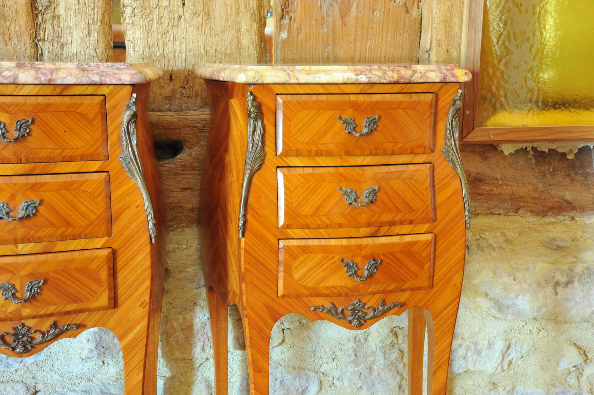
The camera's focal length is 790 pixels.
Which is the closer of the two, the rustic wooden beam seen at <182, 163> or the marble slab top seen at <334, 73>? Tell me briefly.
That would be the marble slab top.
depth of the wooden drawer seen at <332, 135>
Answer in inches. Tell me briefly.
Around 44.1 inches.
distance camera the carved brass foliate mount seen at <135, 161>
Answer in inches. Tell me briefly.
Approximately 43.4 inches.
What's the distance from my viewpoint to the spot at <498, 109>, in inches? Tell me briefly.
56.7 inches.
